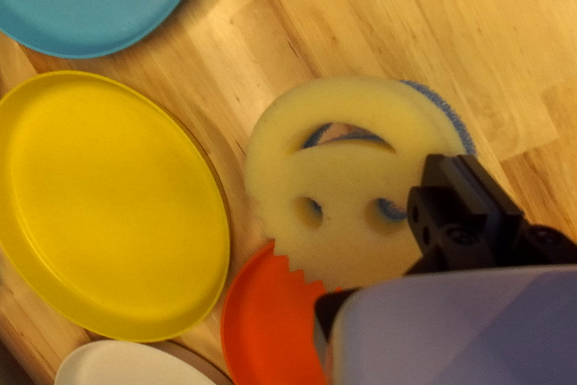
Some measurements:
With columns numbered from the right edge, is the column shift that would bring the plate seen at 105,204 to the centre positive or negative?
negative

In a selfie-style mirrored version of this photo, is the plate seen at 105,204 on the left side?
no

